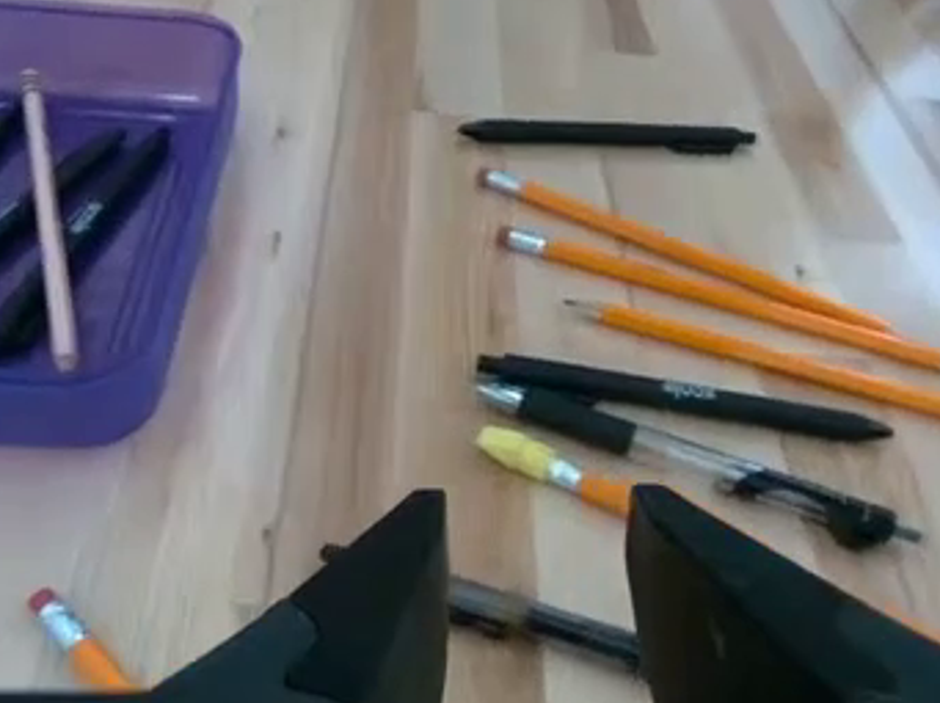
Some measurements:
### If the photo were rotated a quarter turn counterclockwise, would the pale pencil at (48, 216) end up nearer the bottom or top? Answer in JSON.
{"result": "bottom"}

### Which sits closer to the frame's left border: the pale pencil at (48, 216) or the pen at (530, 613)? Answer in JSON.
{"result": "the pale pencil"}

